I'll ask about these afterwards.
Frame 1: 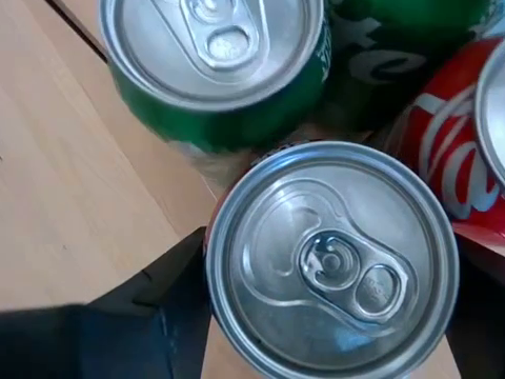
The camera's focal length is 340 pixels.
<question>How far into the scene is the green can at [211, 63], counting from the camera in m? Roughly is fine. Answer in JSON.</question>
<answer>{"answer_m": 0.08}</answer>
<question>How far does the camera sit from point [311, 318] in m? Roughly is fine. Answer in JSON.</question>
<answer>{"answer_m": 0.07}</answer>
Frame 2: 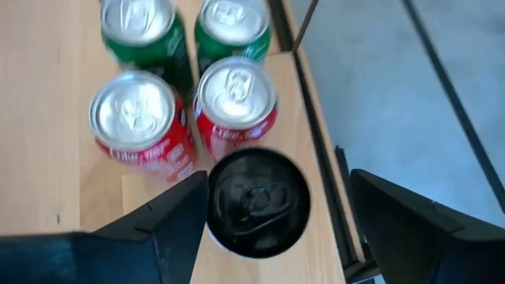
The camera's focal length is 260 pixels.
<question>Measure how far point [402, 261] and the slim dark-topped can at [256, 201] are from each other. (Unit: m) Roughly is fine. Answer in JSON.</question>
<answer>{"answer_m": 0.06}</answer>
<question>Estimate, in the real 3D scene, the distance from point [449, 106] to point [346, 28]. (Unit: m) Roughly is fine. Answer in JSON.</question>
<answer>{"answer_m": 0.72}</answer>
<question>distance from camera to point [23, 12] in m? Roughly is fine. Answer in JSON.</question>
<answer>{"answer_m": 0.38}</answer>
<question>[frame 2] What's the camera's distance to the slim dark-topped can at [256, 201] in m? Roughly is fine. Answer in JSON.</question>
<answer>{"answer_m": 0.12}</answer>
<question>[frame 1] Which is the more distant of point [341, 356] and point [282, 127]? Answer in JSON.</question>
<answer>{"answer": "point [282, 127]"}</answer>
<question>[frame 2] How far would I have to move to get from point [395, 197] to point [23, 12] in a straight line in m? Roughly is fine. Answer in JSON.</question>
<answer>{"answer_m": 0.53}</answer>
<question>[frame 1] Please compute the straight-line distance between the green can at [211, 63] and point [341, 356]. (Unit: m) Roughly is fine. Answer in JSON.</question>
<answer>{"answer_m": 0.07}</answer>
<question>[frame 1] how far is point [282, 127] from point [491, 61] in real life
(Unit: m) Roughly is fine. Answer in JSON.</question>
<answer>{"answer_m": 0.05}</answer>
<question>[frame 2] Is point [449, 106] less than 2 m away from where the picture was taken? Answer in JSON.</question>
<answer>{"answer": true}</answer>
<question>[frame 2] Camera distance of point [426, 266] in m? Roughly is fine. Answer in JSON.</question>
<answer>{"answer_m": 0.06}</answer>
